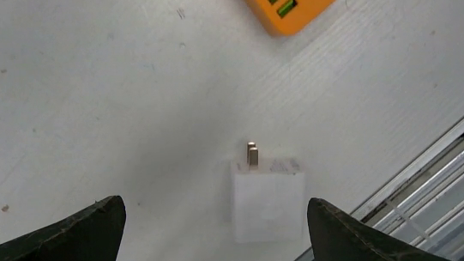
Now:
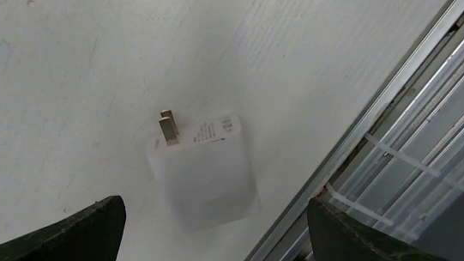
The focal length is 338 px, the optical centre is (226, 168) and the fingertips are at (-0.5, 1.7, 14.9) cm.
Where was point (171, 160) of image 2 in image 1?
[249, 181]
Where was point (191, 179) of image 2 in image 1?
[260, 199]
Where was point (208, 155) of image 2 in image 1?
[277, 184]
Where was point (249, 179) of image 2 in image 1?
[301, 210]
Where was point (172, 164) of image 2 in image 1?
[249, 184]
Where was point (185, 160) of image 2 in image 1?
[261, 183]
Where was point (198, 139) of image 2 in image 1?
[273, 170]
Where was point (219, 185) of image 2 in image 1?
[279, 210]
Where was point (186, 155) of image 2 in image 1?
[261, 180]
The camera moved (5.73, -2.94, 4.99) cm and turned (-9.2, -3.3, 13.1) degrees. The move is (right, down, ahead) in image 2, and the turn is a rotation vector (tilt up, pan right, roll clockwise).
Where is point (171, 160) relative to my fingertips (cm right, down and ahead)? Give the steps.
Same point in image 1: (249, 181)
Lens distortion: small
Without the rotation = (249, 181) rotated by (9.2, 3.3, -13.1) degrees = (265, 119)
Disparity in x = 265 − 171 = 94 px
Pixels from centre = 265 − 226 = 39 px
Depth = (focal length × move right − pixels from centre × move ahead) ÷ disparity = (338 × 5.73 − 39 × 4.99) ÷ 94 = (1936.74 − 194.61) ÷ 94 = 1742.13 ÷ 94 = 18.5 cm
Right of the camera = (x − centre x) × depth ÷ focal length = (171 − 226) × 18.5 ÷ 338 = -3.0 cm
Down from the camera = (y − centre y) × depth ÷ focal length = (160 − 168) × 18.5 ÷ 338 = -0.4 cm
From the fingertips = (right, down, depth) − fingertips = (-3.0, -0.4, 18.5) − (-0.5, 1.7, 14.9) = (-2.5, -2.1, 3.6) cm
Is that point where the fingertips would close? no
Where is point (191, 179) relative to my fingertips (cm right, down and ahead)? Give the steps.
Same point in image 1: (260, 199)
Lens distortion: small
Without the rotation = (260, 199) rotated by (9.2, 3.3, -13.1) degrees = (280, 134)
Disparity in x = 280 − 191 = 89 px
Pixels from centre = 280 − 226 = 54 px
Depth = (focal length × move right − pixels from centre × move ahead) ÷ disparity = (338 × 5.73 − 54 × 4.99) ÷ 89 = (1936.74 − 269.46) ÷ 89 = 1667.28 ÷ 89 = 18.7 cm
Right of the camera = (x − centre x) × depth ÷ focal length = (191 − 226) × 18.7 ÷ 338 = -1.9 cm
Down from the camera = (y − centre y) × depth ÷ focal length = (179 − 168) × 18.7 ÷ 338 = 0.6 cm
From the fingertips = (right, down, depth) − fingertips = (-1.9, 0.6, 18.7) − (-0.5, 1.7, 14.9) = (-1.4, -1.1, 3.8) cm
Is that point where the fingertips would close? no
